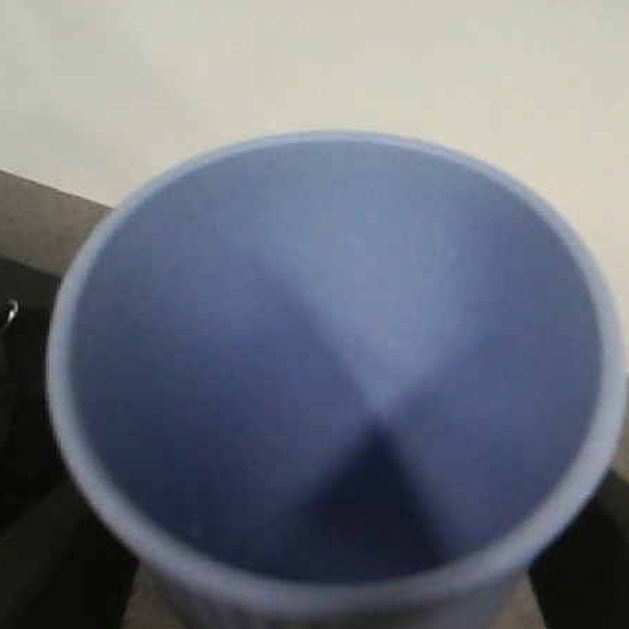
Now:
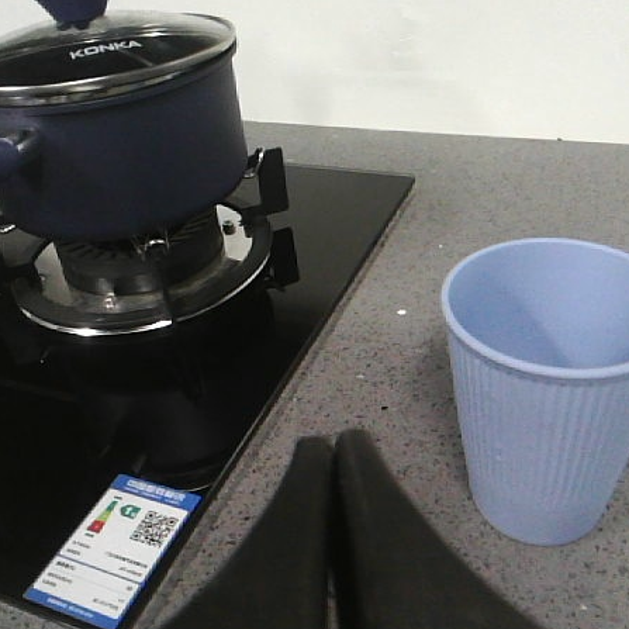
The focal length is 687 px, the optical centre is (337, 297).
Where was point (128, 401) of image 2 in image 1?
out of view
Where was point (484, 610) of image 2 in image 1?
on the gripper
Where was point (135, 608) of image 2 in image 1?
out of view
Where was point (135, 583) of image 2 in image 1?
out of view
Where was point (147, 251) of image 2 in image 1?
out of view
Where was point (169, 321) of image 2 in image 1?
out of view
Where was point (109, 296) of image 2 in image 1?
out of view
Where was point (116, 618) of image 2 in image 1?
out of view
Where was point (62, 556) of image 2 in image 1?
out of view
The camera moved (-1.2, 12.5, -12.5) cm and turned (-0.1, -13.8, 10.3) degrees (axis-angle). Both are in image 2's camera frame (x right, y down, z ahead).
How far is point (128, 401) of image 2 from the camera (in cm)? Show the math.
In image 1: out of view, so can't triangulate
Depth ≈ 37.6 cm
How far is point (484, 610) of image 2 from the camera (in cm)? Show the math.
In image 1: it moves with the camera, so can't triangulate
Depth ≈ 6.6 cm
